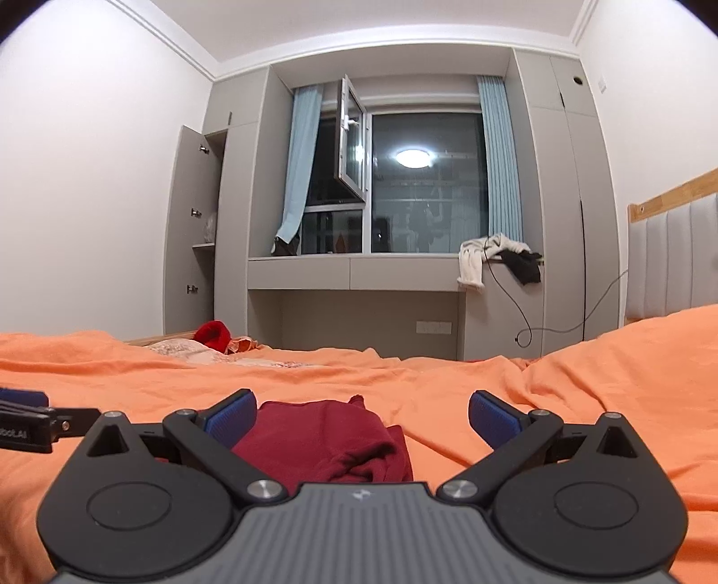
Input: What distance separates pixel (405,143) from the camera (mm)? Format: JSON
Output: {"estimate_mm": 2586}
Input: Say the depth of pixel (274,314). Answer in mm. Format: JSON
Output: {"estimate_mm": 2401}
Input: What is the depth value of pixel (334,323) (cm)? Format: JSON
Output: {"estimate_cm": 246}
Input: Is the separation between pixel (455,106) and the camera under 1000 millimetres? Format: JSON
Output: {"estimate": false}
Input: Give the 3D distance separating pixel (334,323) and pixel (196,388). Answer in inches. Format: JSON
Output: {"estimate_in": 74}
